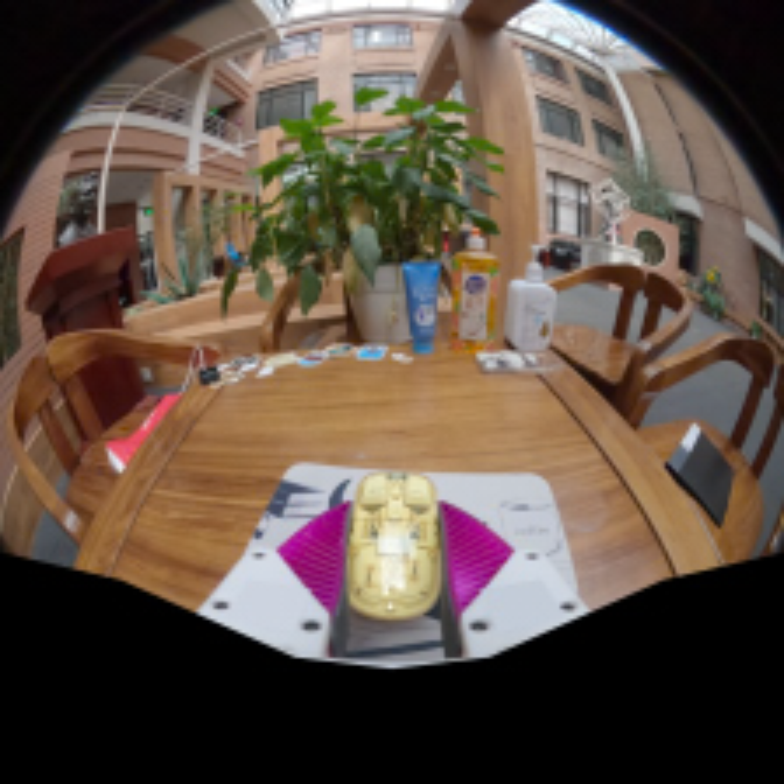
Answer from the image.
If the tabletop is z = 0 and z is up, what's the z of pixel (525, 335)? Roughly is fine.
30 mm
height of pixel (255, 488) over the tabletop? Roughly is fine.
0 mm
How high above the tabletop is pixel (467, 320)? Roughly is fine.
58 mm
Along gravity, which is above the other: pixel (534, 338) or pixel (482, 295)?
pixel (482, 295)
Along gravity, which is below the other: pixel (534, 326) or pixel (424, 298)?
pixel (534, 326)
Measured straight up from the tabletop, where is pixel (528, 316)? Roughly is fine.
65 mm
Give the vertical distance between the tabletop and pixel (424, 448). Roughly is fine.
0 mm
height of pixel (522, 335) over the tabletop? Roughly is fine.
30 mm
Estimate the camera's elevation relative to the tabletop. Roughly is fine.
214 mm
